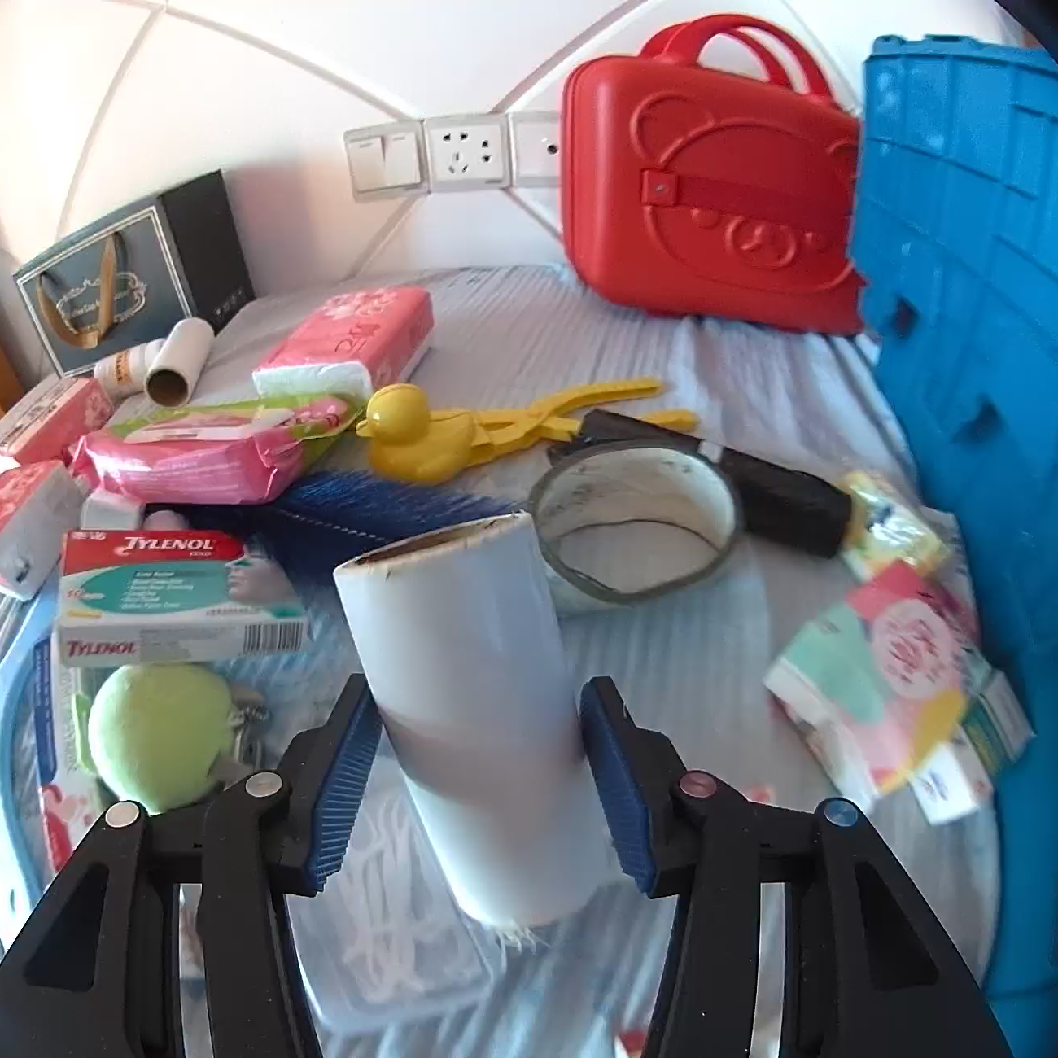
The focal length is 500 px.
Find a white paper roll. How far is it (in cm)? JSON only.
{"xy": [448, 615], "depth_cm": 9.0}
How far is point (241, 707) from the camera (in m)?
0.176
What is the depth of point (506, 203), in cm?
43.2
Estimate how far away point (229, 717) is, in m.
0.164
